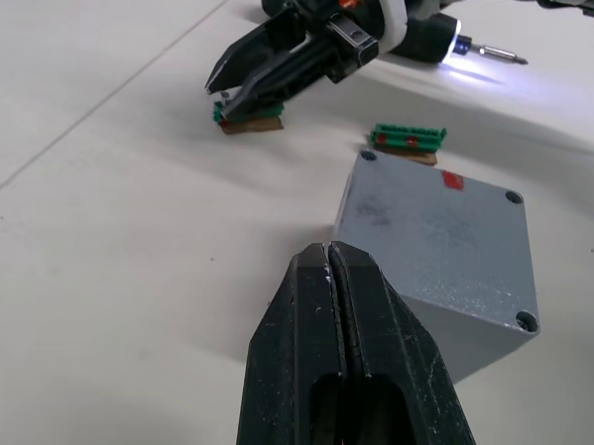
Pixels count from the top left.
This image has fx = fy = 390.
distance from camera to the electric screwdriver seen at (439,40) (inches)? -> 12.0
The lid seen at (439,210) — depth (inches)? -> 5.9
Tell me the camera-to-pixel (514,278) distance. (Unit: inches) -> 5.2
